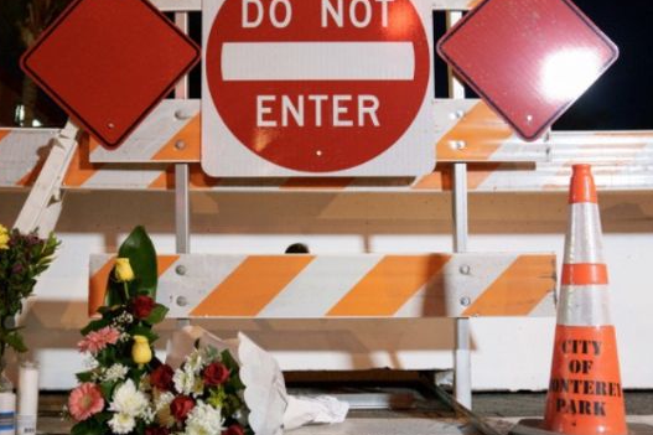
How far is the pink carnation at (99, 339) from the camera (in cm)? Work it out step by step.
Opposite edges: (80, 350), (119, 330)
Actual size ≈ 18.4 cm
Size in the image = √((119 − 80)² + (350 − 330)²) = 44 px
Focal length ≈ 860 px
Distance = focal length × actual size / size in the image = 860 × 18.4 / 44 = 359.6 cm
